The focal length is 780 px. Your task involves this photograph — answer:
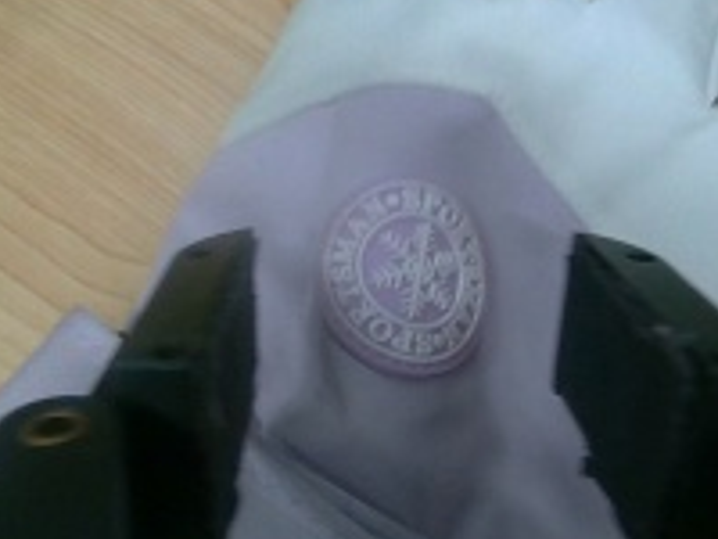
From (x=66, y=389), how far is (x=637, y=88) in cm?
9.0

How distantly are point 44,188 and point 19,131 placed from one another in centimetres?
2.2

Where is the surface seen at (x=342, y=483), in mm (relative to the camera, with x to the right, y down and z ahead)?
(-2, 25, 91)

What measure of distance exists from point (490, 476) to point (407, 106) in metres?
0.050

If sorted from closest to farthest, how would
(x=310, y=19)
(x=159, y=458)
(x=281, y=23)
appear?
1. (x=159, y=458)
2. (x=310, y=19)
3. (x=281, y=23)

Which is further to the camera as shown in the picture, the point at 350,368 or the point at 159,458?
the point at 350,368

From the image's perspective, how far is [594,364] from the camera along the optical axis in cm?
8.7

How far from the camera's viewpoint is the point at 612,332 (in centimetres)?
8.3

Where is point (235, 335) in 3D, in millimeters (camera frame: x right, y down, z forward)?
(-13, 7, 84)

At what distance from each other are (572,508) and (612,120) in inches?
2.19

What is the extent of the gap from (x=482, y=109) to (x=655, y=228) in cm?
2.9

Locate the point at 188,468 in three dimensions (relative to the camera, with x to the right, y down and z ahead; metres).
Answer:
(-0.016, 0.018, 0.071)

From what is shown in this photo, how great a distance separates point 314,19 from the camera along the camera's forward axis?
13.9 centimetres

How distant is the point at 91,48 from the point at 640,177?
0.586 ft

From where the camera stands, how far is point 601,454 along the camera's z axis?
8.5 centimetres

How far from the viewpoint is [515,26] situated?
12.0cm

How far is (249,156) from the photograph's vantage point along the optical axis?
122mm

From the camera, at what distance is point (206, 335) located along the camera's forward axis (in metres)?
0.074

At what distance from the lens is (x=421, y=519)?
0.300ft

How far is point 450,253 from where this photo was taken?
9.7 centimetres

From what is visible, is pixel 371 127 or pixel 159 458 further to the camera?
pixel 371 127

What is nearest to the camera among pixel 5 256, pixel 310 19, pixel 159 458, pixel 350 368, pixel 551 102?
pixel 159 458

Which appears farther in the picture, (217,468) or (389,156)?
(389,156)
